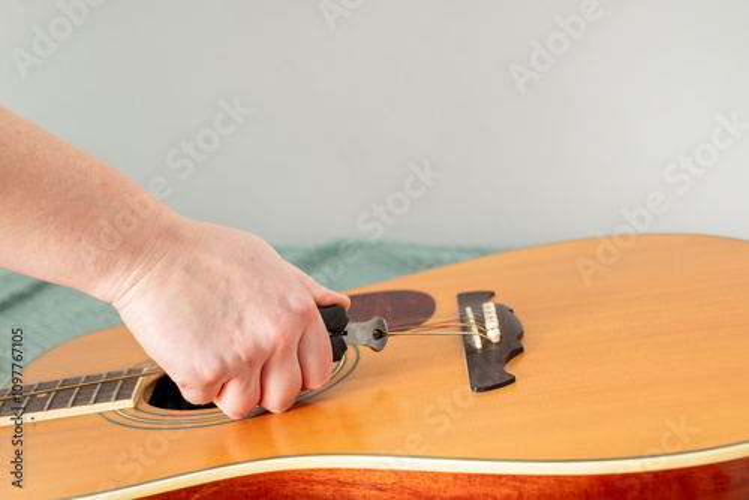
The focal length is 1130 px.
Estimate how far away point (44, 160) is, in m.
0.797
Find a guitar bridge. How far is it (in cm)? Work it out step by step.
Position in the image: (489, 340)
Edge pixels: (483, 292), (495, 388)
Apparent span = sqrt((495 - 483)^2 + (388 - 292)^2) = 97 px
Physical span ≈ 8.3 cm
Depth = focal length * physical span / apparent span = 1130 * 8.3 / 97 = 96.7 cm
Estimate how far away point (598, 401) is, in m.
0.852
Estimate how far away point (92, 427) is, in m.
0.919
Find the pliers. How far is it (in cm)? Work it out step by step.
Position in the image: (352, 331)
Edge pixels: (322, 319), (387, 339)
Apparent span = sqrt((387 - 322)^2 + (339 - 319)^2) = 68 px
Physical span ≈ 5.7 cm
Depth = focal length * physical span / apparent span = 1130 * 5.7 / 68 = 94.7 cm
